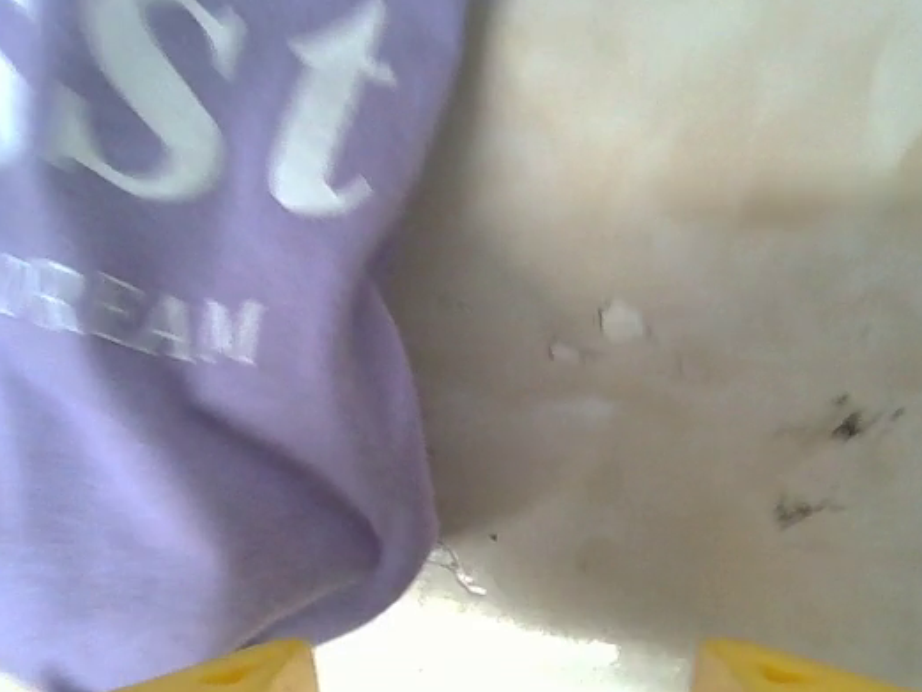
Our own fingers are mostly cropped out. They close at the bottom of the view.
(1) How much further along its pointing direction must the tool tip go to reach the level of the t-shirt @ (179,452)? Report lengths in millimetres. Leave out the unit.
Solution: 28
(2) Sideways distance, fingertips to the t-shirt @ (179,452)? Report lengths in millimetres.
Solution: 52 left
